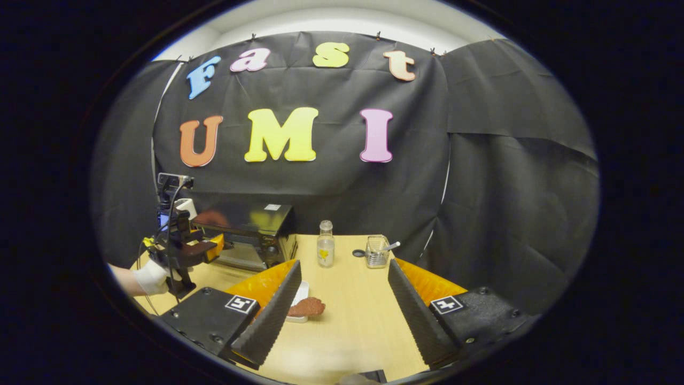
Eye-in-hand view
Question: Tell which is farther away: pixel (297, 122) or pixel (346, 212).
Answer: My answer is pixel (346, 212).

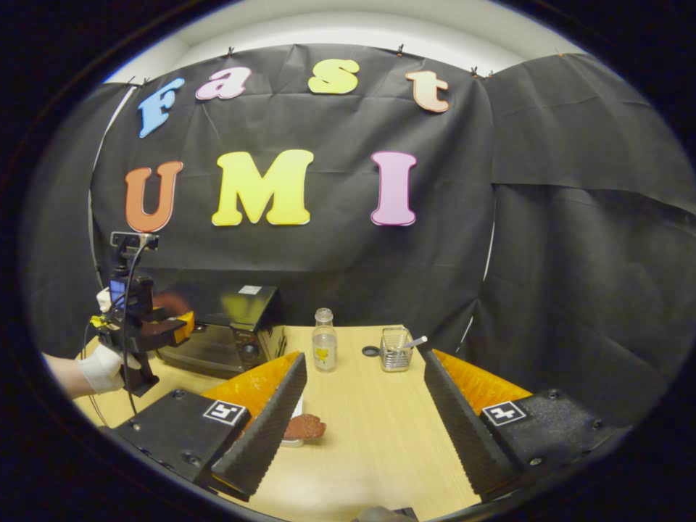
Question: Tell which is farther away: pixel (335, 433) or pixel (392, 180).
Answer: My answer is pixel (392, 180).

